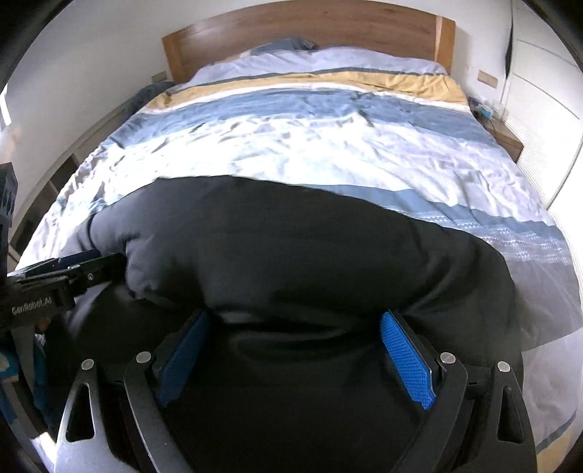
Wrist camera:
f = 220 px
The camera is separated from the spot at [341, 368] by 10 cm.
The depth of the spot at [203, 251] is 10 cm.
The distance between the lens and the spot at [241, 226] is 10 cm.
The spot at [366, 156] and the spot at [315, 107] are 30 cm apart.
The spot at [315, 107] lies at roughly 56 cm from the camera.
